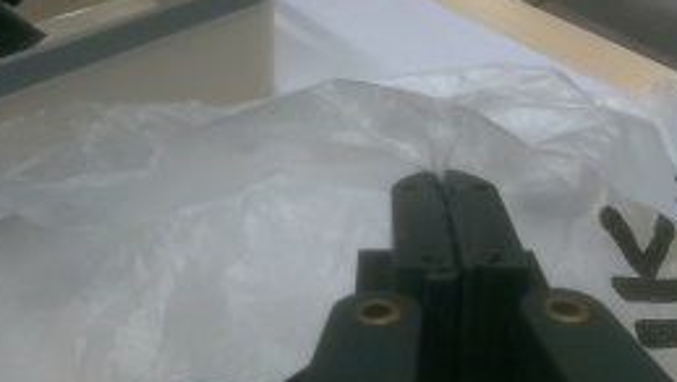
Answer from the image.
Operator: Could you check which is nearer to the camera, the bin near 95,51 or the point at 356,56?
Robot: bin near 95,51
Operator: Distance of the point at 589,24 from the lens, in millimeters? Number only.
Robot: 1814
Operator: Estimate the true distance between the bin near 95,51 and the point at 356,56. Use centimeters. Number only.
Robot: 20.2
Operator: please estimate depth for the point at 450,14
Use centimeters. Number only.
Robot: 47.0
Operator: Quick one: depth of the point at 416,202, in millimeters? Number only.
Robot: 99
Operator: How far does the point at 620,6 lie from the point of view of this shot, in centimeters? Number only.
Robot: 190.3
